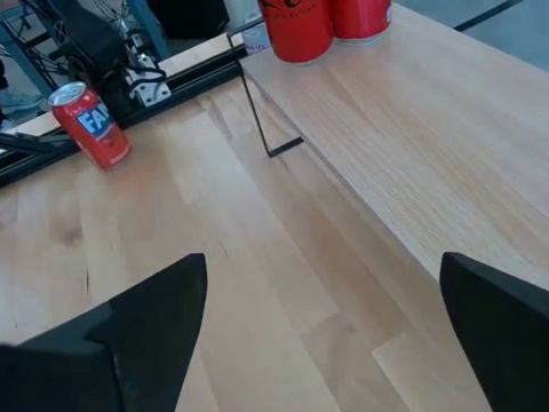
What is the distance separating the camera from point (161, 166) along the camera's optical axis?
0.57 meters

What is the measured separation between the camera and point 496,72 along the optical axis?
30.4cm

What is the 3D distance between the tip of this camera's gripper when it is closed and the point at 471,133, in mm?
217

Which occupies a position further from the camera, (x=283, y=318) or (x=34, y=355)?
(x=283, y=318)

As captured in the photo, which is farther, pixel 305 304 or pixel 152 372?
pixel 305 304

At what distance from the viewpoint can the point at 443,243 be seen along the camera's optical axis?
0.713 feet

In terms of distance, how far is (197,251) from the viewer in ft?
1.46

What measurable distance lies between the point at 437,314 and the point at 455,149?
15.8 centimetres

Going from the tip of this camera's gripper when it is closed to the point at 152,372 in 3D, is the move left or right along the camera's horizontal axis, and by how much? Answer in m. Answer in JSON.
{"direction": "left", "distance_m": 0.039}

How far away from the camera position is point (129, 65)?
623 mm

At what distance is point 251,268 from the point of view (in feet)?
1.35

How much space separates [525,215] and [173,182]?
1.430 ft

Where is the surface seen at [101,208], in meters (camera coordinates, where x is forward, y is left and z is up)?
(0.536, 0.244, -0.004)

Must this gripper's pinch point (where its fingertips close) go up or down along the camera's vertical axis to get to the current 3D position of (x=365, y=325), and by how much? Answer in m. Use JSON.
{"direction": "down", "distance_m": 0.092}

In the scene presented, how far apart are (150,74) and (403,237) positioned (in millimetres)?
576

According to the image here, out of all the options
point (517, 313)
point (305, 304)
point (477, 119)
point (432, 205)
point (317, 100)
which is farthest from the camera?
point (305, 304)

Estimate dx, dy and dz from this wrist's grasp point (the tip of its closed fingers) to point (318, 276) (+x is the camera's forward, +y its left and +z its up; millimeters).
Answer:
(277, -30, -54)

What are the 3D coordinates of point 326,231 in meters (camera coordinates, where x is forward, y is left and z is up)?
(0.420, -0.059, -0.029)

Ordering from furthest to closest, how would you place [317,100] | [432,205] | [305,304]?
[305,304], [317,100], [432,205]

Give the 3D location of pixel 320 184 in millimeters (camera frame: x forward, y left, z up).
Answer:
(467, -58, 26)

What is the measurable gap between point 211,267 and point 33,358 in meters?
0.39

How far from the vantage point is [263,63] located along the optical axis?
399mm

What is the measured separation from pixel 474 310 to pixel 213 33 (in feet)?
9.69

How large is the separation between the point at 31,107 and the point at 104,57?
1904 millimetres

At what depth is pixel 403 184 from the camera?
0.827ft

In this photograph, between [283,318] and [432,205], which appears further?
[283,318]

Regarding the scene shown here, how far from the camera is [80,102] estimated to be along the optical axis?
0.51 meters
